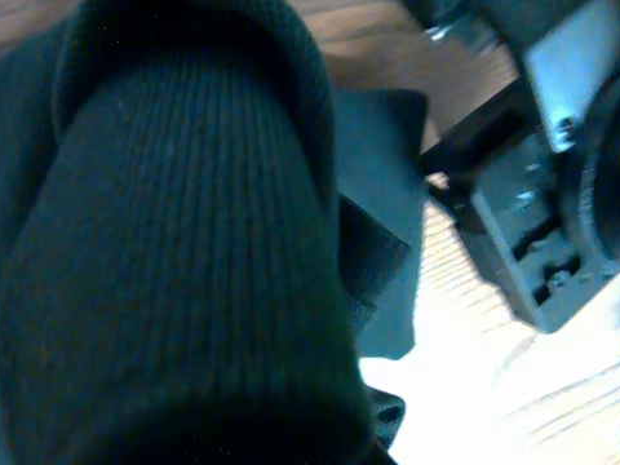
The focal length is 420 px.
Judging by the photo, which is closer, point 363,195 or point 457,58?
point 363,195

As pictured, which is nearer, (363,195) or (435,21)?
(435,21)

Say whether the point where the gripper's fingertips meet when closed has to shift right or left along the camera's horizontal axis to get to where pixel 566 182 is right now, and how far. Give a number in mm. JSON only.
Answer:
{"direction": "right", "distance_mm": 78}

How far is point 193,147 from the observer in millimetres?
71

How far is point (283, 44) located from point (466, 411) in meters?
0.260

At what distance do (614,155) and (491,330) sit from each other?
176mm

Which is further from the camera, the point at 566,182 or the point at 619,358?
the point at 619,358

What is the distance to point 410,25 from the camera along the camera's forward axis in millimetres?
216

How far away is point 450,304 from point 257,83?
0.670 ft

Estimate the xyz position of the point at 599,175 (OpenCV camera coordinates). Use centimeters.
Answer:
(7.6, -1.5, 11.3)

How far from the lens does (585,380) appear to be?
29.3 cm

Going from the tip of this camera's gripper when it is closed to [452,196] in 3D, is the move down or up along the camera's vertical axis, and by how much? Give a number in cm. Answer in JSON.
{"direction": "up", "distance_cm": 4.5}

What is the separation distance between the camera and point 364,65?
8.39 inches

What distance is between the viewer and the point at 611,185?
0.364 ft

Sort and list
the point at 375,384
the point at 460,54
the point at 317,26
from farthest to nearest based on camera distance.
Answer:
the point at 375,384 > the point at 460,54 > the point at 317,26

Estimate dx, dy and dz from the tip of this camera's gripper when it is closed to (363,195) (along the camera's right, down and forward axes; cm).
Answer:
(2.8, -4.9, 7.7)

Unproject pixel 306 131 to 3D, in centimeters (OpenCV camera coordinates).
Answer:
(-0.1, -2.2, 9.0)

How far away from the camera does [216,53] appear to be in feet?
0.287

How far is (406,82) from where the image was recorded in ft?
0.724

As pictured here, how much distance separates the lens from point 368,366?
0.245 metres

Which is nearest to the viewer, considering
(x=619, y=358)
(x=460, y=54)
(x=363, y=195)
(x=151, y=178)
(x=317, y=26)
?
(x=151, y=178)

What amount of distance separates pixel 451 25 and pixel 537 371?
0.794ft

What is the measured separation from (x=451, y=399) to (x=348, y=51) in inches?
8.43

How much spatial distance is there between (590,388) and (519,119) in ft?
0.832

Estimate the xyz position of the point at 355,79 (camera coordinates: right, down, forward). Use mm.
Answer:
(23, -77, 213)

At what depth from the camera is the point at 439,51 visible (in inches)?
8.77

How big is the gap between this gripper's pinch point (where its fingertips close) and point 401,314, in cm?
10.7
